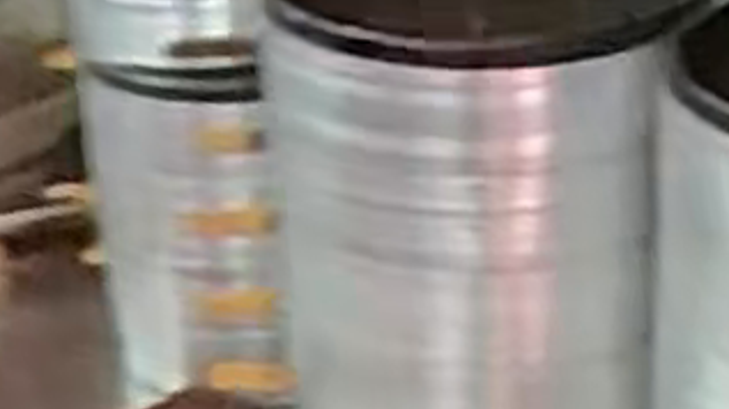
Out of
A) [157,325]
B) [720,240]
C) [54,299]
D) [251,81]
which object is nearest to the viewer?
[720,240]

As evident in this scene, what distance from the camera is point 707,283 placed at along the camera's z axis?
920 mm

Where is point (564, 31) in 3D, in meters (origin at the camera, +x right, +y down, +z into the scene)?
(0.126, -0.110, 1.119)

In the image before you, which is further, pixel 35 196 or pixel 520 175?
pixel 35 196

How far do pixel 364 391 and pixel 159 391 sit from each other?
331 mm

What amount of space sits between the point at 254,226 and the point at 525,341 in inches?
9.27

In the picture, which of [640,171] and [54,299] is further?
[54,299]

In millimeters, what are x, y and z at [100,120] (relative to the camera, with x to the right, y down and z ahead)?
(-202, -64, 1342)

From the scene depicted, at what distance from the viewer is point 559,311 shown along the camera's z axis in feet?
3.402

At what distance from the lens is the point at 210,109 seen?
1248mm

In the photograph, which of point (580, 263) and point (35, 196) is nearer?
point (580, 263)

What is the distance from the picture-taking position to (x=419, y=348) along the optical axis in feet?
3.544

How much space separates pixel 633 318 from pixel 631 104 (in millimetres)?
130

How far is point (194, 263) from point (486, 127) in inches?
14.64

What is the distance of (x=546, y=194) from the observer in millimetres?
1013

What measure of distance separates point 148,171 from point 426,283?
329 millimetres

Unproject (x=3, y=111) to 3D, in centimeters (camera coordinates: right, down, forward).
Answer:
(-32.5, -8.4, 158.1)

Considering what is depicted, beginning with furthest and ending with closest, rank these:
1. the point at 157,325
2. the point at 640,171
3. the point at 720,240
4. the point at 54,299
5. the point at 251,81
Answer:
the point at 54,299, the point at 157,325, the point at 251,81, the point at 640,171, the point at 720,240

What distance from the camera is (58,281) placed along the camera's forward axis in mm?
1563

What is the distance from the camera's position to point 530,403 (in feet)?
3.529

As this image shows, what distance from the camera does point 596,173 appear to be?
1.005 metres

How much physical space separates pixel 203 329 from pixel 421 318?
303mm

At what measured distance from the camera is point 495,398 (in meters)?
1.083
